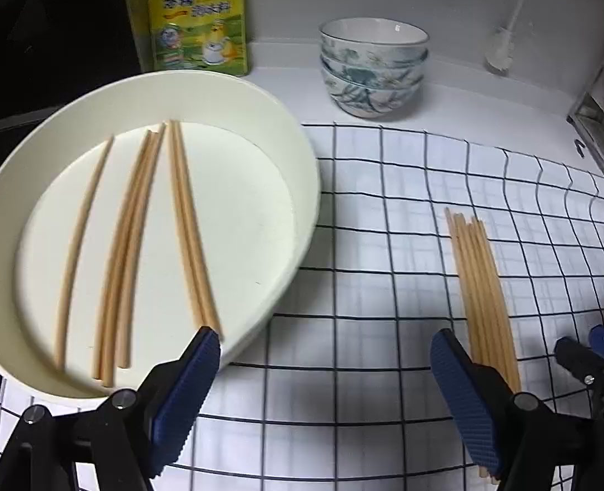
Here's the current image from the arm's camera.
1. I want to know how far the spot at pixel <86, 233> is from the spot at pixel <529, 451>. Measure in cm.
Approximately 30.9 centimetres.
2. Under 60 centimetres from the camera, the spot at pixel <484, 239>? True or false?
True
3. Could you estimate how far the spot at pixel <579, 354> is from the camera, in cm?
Its depth is about 13.6 centimetres.
